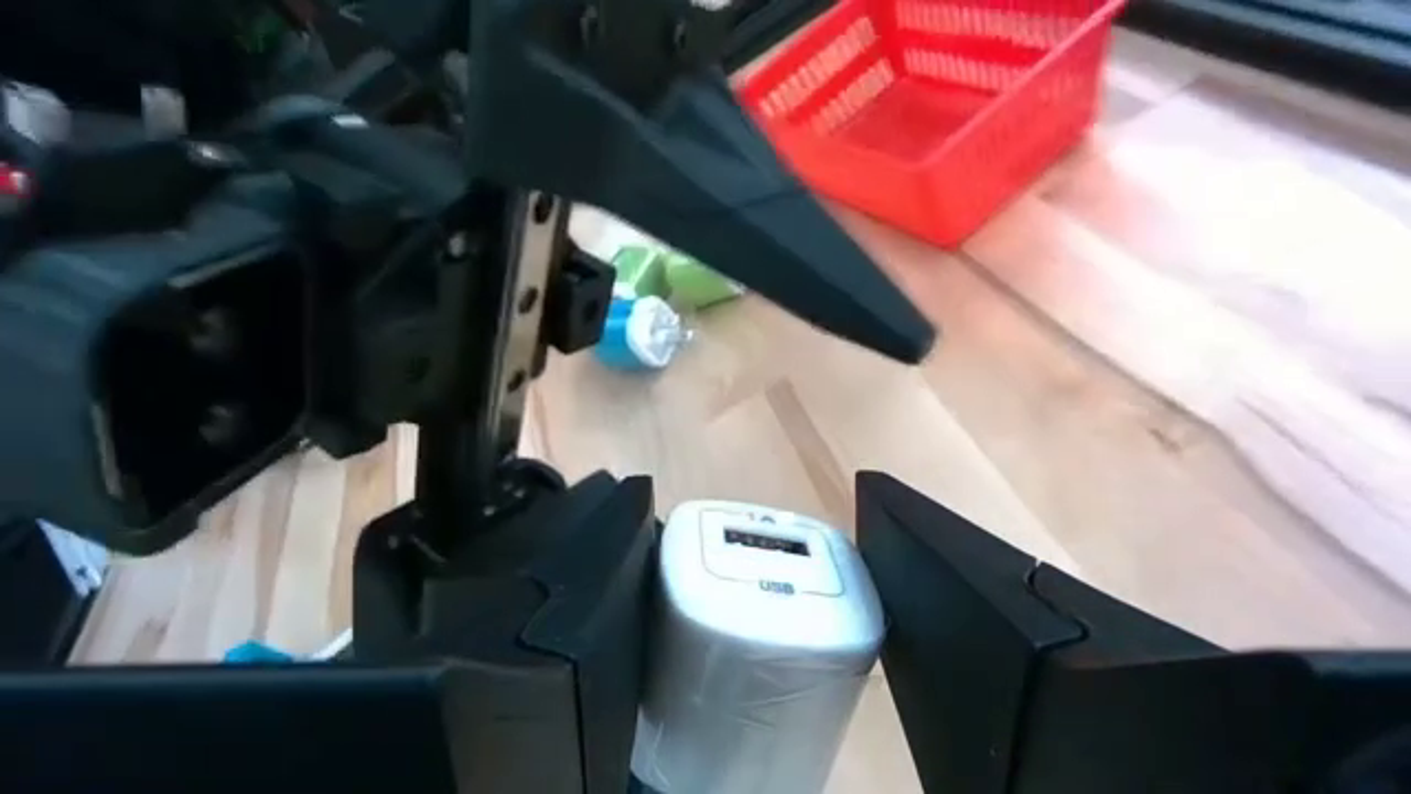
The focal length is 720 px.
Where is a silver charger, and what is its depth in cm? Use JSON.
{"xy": [757, 607], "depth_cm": 8.6}
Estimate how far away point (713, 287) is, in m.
0.353
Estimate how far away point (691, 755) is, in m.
0.090
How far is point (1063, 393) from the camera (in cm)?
24.4
